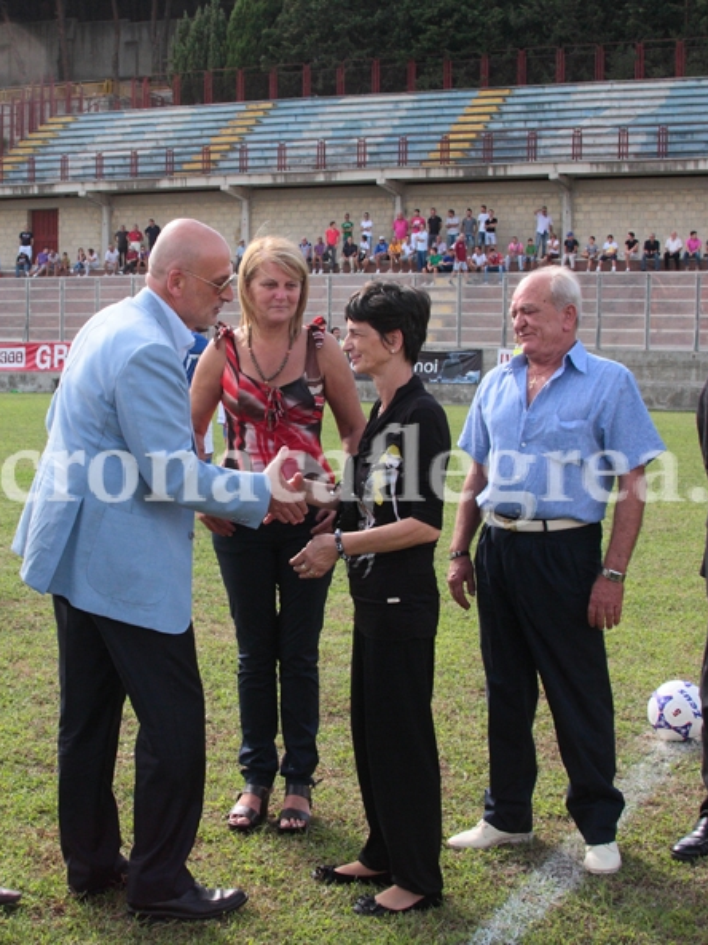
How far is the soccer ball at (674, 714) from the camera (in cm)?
547.3
